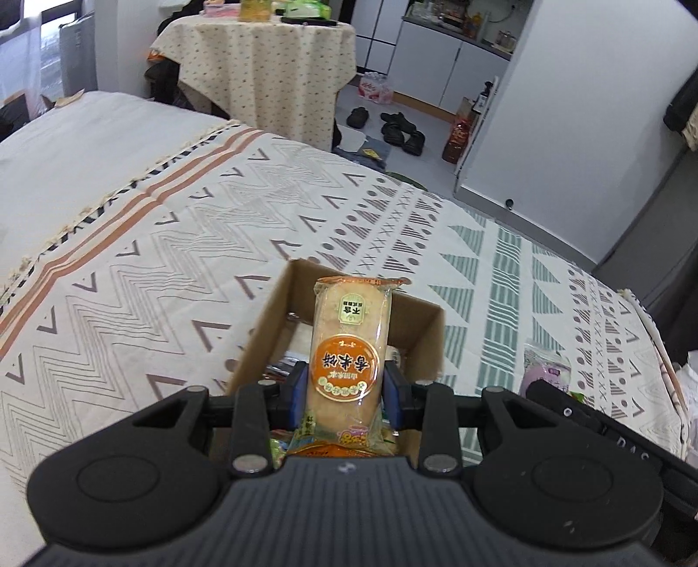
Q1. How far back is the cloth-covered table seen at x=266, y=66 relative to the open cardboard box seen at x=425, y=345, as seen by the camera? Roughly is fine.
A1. About 343 millimeters.

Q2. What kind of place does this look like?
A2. A room in a home

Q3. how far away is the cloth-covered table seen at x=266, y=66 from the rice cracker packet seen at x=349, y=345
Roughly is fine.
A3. About 794 millimeters.

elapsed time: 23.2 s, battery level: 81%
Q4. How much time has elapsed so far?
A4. The elapsed time is 23.2 s.

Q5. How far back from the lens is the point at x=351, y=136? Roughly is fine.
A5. About 1707 millimeters.

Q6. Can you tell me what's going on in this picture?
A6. A black gripper holds a clear snack packet with an orange label above an open cardboard box on a patterned cloth, with a round table and some shoes in the background.

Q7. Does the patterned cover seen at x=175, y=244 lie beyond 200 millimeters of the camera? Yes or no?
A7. Yes.

